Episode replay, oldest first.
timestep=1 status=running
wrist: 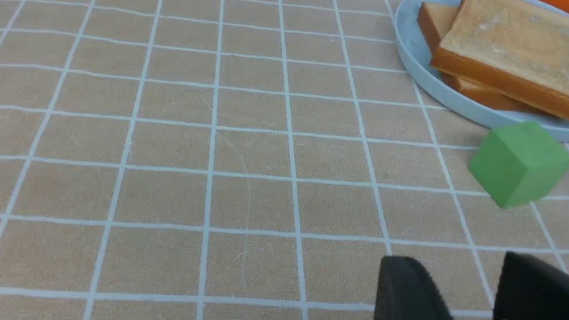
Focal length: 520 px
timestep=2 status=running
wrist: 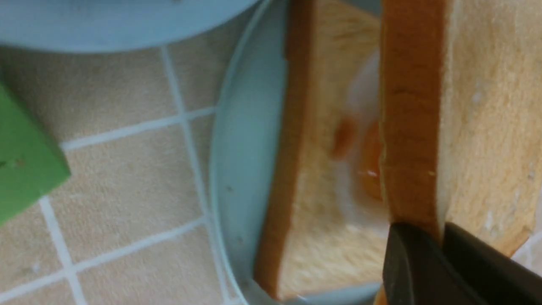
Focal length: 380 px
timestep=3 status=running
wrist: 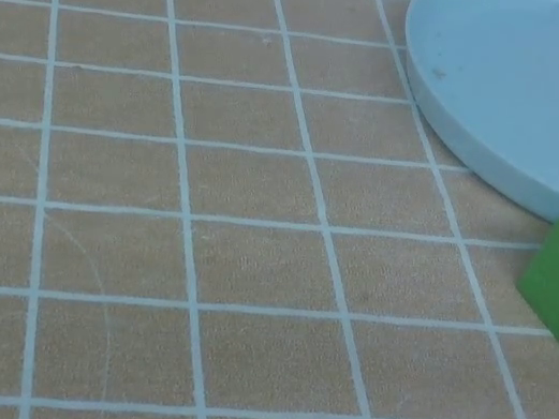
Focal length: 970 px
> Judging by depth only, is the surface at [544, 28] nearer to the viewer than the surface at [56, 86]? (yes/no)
No.
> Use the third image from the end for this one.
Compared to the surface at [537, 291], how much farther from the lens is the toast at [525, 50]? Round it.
0.27 meters.
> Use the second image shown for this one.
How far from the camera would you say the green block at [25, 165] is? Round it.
0.09 meters.
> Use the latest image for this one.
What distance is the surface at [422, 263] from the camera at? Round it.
0.33 meters.
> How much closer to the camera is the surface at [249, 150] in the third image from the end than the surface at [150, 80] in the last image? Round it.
0.06 meters.
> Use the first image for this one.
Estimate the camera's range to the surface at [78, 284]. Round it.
0.23 meters.
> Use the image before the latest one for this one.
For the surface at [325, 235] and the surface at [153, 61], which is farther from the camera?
The surface at [325, 235].
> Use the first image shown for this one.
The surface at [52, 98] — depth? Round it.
0.31 meters.
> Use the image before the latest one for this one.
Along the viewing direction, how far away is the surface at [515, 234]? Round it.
0.18 meters.
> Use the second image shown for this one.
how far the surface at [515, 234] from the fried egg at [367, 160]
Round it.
0.08 meters.
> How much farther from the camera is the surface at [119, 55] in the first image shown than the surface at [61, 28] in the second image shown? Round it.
0.24 meters.
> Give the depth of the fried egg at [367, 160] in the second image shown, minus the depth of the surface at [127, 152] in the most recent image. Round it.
-0.17 meters.
